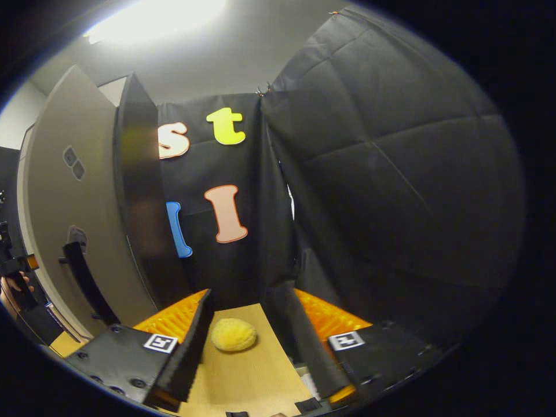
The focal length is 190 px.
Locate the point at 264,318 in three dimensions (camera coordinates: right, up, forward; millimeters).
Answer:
(-36, -526, 656)

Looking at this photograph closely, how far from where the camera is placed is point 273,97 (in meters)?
0.800

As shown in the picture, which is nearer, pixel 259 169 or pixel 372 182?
pixel 372 182

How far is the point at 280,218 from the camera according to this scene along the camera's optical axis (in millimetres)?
881

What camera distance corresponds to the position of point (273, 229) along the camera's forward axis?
885 mm

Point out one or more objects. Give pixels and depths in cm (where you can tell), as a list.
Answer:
- yellow fuzzy ball (233, 335): 46.3 cm
- tan floor (248, 376)

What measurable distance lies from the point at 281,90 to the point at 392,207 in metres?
0.752

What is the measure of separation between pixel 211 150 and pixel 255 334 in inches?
35.94

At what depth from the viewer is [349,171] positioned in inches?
19.43

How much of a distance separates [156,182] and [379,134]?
65.4 cm

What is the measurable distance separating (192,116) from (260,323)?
1169 millimetres

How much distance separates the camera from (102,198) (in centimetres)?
22.3

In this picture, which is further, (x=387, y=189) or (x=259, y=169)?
(x=259, y=169)

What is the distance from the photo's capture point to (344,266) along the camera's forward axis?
2.014 ft

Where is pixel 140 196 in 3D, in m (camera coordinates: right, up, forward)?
(-0.328, 0.036, 0.358)

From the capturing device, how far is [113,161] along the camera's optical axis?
259 mm

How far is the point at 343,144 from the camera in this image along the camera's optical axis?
487 millimetres

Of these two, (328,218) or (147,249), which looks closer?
(147,249)
